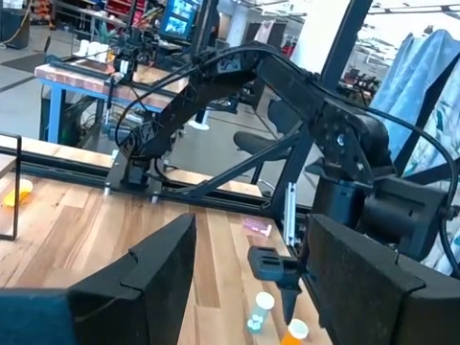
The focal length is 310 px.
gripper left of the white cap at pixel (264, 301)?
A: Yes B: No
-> A
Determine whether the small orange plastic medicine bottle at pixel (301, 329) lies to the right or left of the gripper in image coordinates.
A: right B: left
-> A
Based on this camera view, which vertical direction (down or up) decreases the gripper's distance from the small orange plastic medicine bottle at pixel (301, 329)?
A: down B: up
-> A
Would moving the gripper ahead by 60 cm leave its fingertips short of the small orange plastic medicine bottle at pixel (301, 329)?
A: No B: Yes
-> A
